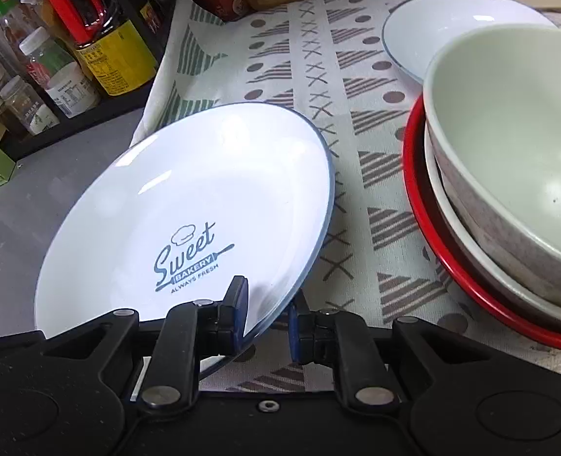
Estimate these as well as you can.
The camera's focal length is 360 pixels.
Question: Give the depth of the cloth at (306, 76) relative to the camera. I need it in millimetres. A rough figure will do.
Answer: 306 mm

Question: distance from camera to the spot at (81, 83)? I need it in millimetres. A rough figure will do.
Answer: 369 mm

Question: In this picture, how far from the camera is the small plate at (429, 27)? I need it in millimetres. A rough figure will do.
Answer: 277 mm

